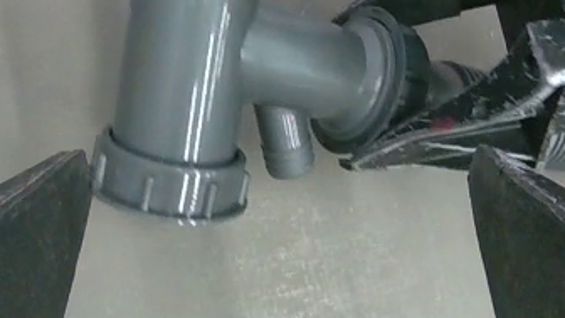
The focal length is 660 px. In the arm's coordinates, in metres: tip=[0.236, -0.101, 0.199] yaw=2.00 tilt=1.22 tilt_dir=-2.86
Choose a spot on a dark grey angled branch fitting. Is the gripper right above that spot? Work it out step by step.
Dark grey angled branch fitting: at (205, 54)
Spot straight below the gripper: (179, 217)
Offset right in the picture ≈ 0.004 m
Offset up in the picture ≈ 0.057 m
Picture right, in the arm's axes = (cos(yaw), sin(yaw)) = (cos(2.00), sin(2.00)) = (-0.416, 0.909)
Picture up, in the arm's axes = (-sin(yaw), cos(yaw)) = (-0.909, -0.416)
Move = offset right * picture right + offset up * picture up = 0.004 * (-0.416, 0.909) + 0.057 * (-0.909, -0.416) = (-0.053, -0.020) m
Target = tip + move = (0.236, -0.101) + (-0.053, -0.020) = (0.183, -0.121) m
Length of the move = sqrt((-0.053)^2 + (-0.020)^2) = 0.057 m
Lined up (within 0.02 m)? 0.057 >= 0.02, so no
